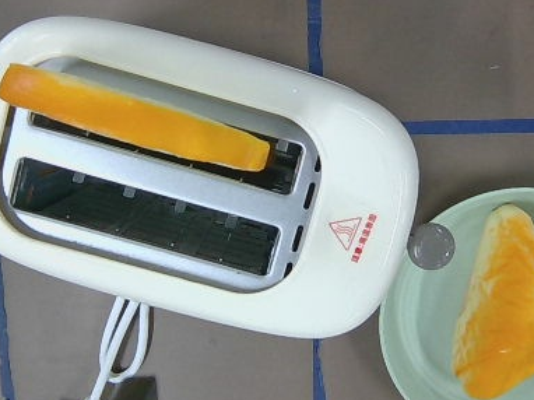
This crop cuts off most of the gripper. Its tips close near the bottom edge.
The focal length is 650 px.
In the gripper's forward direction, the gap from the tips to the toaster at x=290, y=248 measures 0.16m.
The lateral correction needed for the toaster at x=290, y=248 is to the left.
